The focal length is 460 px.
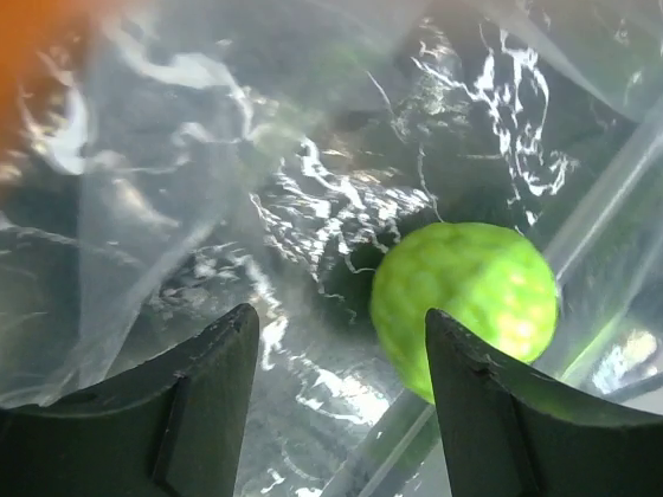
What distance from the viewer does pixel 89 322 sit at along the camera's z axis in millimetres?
160

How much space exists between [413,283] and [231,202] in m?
0.077

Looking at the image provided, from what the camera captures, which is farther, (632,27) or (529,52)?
(632,27)

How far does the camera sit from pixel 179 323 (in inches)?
6.90

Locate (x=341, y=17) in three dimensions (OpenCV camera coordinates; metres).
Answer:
(0.004, -0.093, 0.188)

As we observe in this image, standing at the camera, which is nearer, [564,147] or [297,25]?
[297,25]

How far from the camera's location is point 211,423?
9.9 centimetres

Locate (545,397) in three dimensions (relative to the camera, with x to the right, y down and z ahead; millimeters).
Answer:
(37, 26, 78)

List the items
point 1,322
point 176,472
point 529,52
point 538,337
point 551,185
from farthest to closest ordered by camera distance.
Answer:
point 551,185 → point 529,52 → point 538,337 → point 1,322 → point 176,472

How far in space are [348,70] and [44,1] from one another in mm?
106

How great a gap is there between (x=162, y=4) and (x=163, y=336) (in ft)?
0.380

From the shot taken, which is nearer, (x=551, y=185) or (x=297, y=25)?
(x=297, y=25)

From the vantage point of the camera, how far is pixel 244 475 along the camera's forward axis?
0.650 feet

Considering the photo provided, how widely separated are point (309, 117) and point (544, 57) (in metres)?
0.147

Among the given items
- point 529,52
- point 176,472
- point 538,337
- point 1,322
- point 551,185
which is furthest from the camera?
point 551,185

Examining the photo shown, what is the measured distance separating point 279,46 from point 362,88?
39 mm

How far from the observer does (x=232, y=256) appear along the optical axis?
0.595 ft

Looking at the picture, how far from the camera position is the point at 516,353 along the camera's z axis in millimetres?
169

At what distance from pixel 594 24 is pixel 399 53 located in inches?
5.70

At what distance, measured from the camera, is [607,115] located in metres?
0.283

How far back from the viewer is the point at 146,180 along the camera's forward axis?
0.162 metres

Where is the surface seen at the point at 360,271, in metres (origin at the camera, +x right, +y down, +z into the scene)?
(0.013, 0.011, 0.211)

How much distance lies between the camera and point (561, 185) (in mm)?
272
